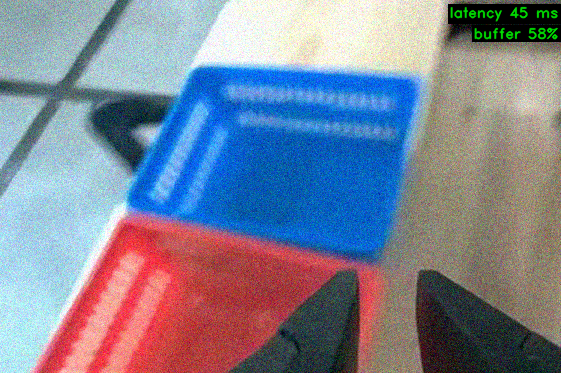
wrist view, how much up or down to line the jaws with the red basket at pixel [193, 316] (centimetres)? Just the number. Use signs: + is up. -10.8
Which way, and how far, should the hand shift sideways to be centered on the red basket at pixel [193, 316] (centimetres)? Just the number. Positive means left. 10.8
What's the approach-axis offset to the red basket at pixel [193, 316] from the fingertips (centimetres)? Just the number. 16.1
